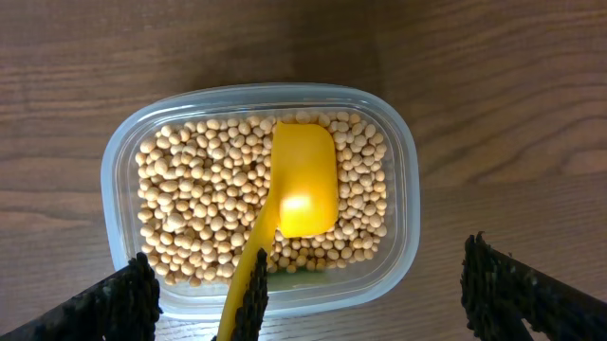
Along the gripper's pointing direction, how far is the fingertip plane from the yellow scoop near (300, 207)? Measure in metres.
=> Approx. 0.057 metres
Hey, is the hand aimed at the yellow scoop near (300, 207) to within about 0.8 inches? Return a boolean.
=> True
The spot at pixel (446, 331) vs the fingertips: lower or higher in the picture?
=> Lower
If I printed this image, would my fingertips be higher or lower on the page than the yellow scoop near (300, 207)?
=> Lower
